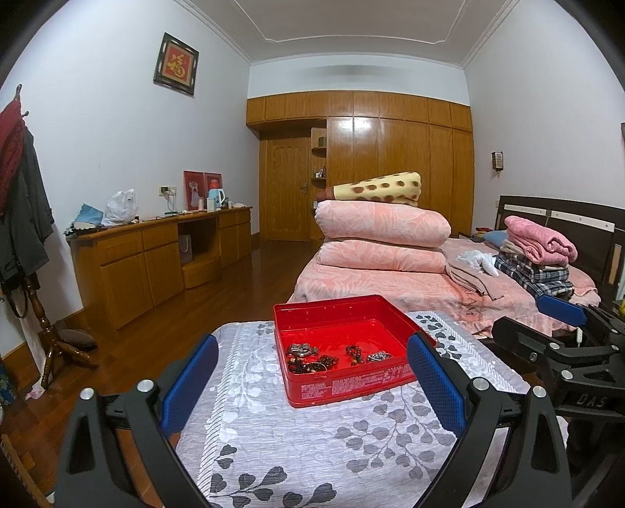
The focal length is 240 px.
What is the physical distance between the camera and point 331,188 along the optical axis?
114.4cm

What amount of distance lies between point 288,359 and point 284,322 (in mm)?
109

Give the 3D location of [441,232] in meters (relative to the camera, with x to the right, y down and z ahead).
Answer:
(0.602, -0.159, 0.997)

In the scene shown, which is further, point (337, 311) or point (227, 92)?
point (227, 92)

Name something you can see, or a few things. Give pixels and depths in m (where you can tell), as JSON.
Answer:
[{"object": "short bead string", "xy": [354, 353]}, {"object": "grey leaf-print cloth", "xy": [297, 438], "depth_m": 0.251}, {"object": "shallow red tin box", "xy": [352, 385], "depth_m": 0.312}, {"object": "wooden desk", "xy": [156, 254], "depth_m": 1.451}]

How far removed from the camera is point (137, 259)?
50.05 inches

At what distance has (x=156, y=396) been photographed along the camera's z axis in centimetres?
6.1

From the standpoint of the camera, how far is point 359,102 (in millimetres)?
2915

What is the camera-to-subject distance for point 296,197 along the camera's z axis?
12.902ft

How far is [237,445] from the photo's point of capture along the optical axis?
0.228 metres

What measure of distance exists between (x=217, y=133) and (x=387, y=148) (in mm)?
2367

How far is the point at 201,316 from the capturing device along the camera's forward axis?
1511 mm

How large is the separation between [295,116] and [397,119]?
4.994 feet

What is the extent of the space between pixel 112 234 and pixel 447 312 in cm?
179.0

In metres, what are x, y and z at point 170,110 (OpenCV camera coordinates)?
(-1.451, -1.586, 1.741)

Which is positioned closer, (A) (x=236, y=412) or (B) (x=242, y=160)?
(A) (x=236, y=412)

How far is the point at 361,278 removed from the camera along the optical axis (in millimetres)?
1010
